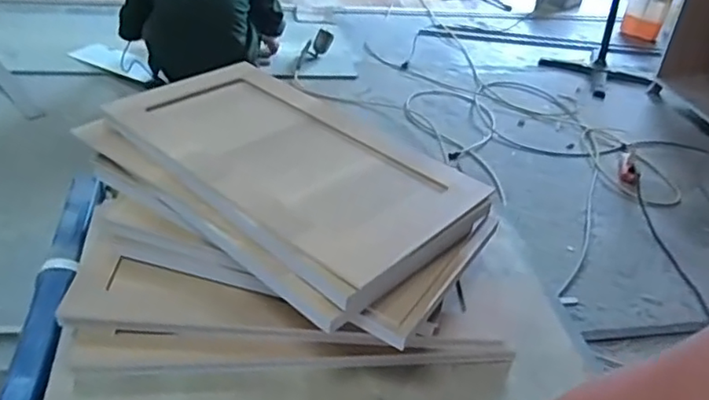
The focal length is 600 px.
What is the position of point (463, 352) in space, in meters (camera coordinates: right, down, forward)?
(0.124, 0.173, 0.679)

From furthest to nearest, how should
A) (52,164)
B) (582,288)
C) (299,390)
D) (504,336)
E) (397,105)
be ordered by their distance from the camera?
(397,105) > (52,164) > (582,288) > (504,336) > (299,390)

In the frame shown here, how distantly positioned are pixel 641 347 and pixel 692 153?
1.221 meters

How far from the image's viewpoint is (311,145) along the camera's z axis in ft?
2.444

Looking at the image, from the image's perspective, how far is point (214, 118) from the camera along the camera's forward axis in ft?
2.524

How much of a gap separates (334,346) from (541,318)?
279 millimetres

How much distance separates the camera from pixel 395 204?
68.3 centimetres

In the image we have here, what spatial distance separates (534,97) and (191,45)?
1.546 m

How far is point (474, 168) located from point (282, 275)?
66.16 inches

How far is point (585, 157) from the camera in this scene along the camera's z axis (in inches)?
92.39

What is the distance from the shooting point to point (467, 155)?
2.281 meters

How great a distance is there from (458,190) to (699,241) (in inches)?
64.40

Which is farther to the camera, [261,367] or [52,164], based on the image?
[52,164]

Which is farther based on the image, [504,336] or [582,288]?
[582,288]

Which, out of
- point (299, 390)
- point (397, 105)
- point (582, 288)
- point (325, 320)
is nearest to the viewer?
point (325, 320)

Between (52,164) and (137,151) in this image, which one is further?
(52,164)

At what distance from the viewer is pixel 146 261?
71.8cm

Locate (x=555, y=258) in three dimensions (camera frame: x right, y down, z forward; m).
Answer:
(0.627, 0.183, 1.858)

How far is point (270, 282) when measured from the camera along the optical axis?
2.000 ft

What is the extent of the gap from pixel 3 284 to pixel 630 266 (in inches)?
71.36

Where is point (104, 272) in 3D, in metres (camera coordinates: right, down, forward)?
(-0.294, 0.085, 0.700)

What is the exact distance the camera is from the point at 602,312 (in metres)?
1.676

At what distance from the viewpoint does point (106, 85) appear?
8.182 ft
